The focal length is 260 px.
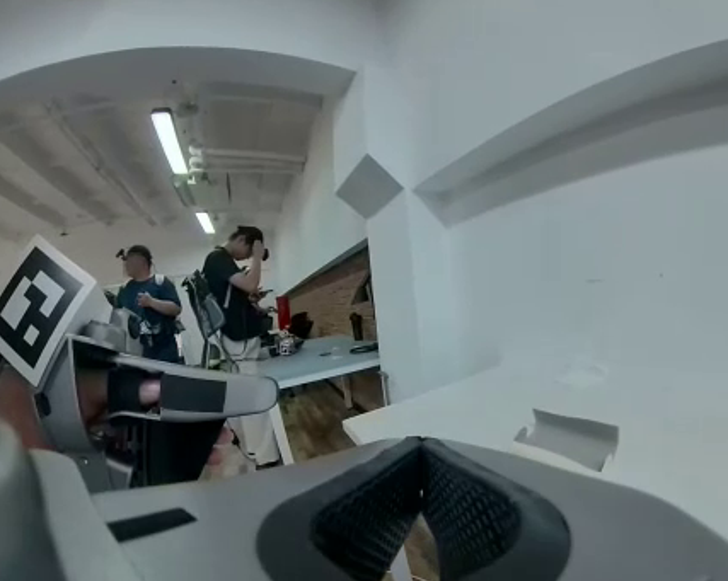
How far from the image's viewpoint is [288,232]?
3.973 meters

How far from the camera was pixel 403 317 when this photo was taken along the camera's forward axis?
3.509ft

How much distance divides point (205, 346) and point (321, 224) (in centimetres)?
141.1

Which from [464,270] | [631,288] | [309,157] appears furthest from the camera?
[309,157]

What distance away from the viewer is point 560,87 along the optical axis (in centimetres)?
41.0

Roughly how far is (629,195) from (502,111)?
0.416 metres

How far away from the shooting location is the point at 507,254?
0.781 m

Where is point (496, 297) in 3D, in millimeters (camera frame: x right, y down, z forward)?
(468, 20, 829)

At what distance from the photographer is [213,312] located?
60.47 inches

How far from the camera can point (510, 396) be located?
1.807 feet

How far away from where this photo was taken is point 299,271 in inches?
136.75

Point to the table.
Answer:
[687, 462]

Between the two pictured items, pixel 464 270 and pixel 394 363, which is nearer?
pixel 464 270

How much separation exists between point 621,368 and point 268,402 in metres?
0.770

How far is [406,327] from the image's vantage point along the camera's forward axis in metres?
1.051

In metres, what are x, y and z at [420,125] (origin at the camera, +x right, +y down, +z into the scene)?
(0.196, -0.672, 0.935)

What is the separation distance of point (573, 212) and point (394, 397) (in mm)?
1089

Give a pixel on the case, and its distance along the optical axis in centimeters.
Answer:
(572, 438), 29.1 centimeters

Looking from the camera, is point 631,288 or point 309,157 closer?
point 631,288
